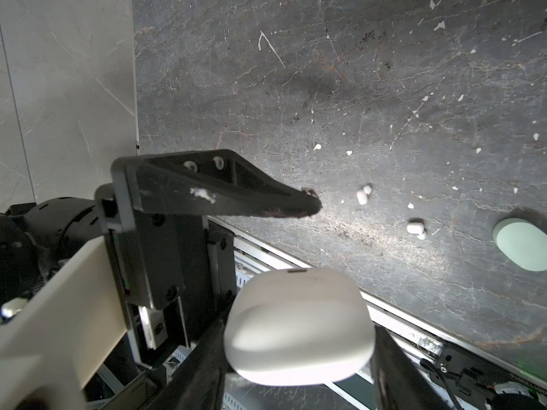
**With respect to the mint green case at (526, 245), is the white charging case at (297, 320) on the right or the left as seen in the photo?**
Left.

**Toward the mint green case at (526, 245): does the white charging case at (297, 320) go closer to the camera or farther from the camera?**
Farther.

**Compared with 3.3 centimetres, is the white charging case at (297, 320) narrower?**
Nope.

